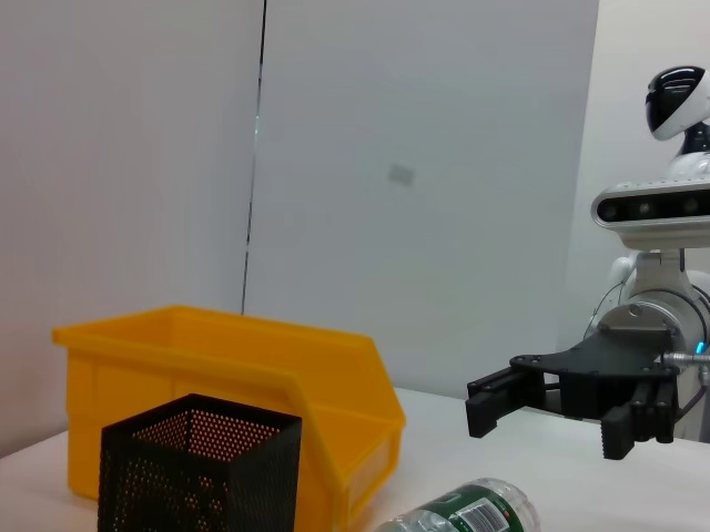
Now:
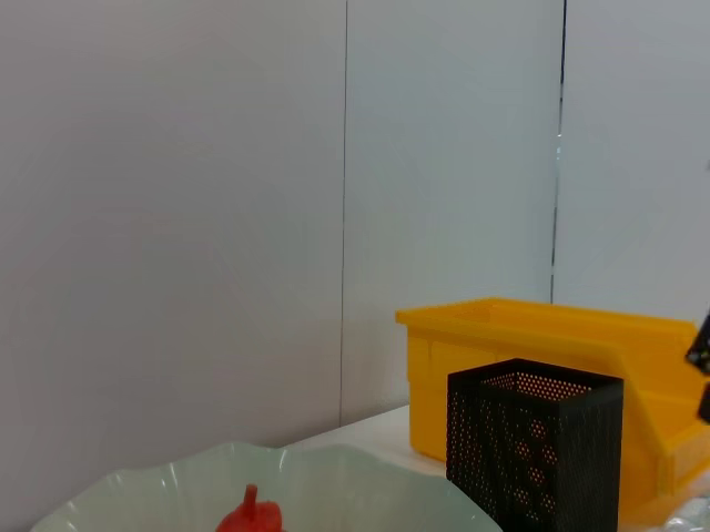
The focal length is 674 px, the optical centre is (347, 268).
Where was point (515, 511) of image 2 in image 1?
out of view
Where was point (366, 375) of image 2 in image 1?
[19, 398]
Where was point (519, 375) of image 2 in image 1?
[194, 412]
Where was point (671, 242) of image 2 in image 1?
[357, 244]
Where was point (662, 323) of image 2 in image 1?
[345, 337]
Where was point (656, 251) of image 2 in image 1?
[343, 252]
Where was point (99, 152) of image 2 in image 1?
out of view
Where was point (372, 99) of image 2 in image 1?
[32, 62]
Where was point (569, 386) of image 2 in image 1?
[247, 425]
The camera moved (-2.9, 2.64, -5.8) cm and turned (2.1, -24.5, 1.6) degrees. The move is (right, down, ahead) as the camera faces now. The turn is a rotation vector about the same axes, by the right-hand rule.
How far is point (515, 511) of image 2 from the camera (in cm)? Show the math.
Match in image 1: out of view, so can't triangulate
Estimated depth ≈ 36.0 cm
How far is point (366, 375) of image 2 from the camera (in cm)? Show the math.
Match in image 1: (19, 398)
Lens distortion: small
Without the rotation = (19, 398) rotated by (-2.1, 24.5, -1.6) degrees = (332, 414)
Disparity in y = 414 − 375 = 39 px
Pixels from centre = 414 − 268 = 146 px
Depth = (focal length × move down − pixels from centre × move ahead) ÷ disparity = (674 × 2.64 − 146 × (-5.8)) ÷ 39 = (1779.36 − (-846.8)) ÷ 39 = 2626.16 ÷ 39 = 67.3 cm
